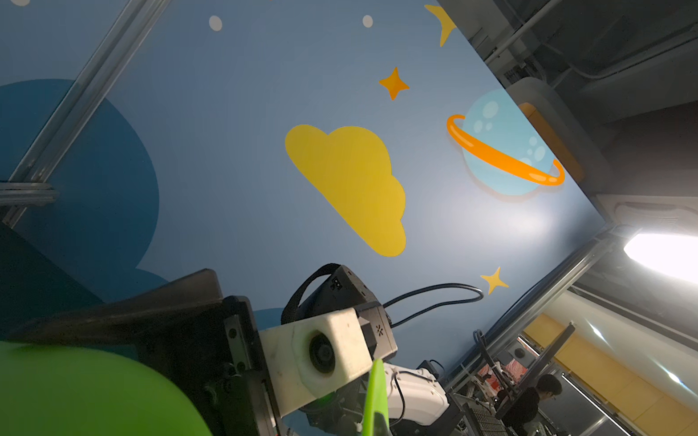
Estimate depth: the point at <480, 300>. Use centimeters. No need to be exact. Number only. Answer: 74
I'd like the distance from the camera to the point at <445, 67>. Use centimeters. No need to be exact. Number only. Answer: 68
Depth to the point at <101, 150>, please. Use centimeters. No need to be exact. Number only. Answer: 69
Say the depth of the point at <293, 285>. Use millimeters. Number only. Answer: 725
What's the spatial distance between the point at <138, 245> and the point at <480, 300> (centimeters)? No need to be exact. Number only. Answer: 84
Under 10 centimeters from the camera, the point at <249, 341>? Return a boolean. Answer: False
